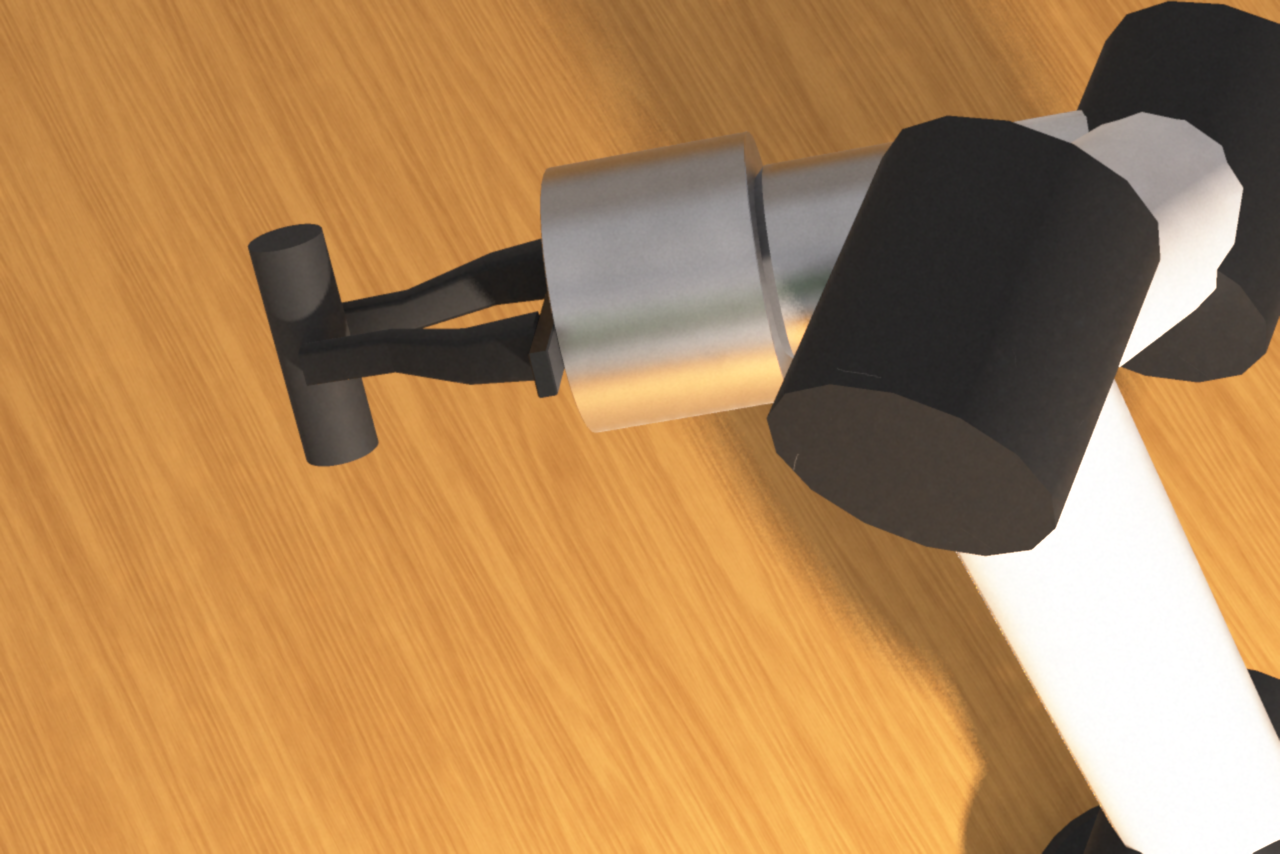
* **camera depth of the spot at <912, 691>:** 116.3 centimetres.
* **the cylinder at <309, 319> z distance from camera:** 93.5 centimetres.
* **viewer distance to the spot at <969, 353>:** 73.9 centimetres.
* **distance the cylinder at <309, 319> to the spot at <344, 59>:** 37.2 centimetres.
